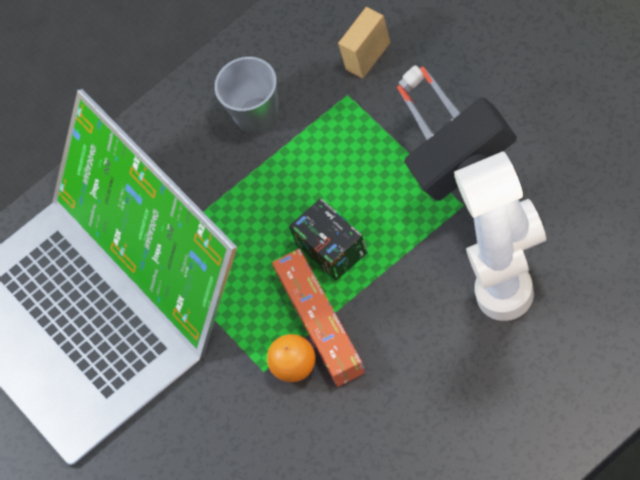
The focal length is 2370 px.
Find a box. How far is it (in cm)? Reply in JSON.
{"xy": [318, 317], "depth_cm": 326.2}
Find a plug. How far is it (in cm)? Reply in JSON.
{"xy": [412, 78], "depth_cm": 329.9}
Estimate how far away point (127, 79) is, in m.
4.42
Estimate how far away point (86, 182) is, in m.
3.37
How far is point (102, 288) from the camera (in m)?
3.37
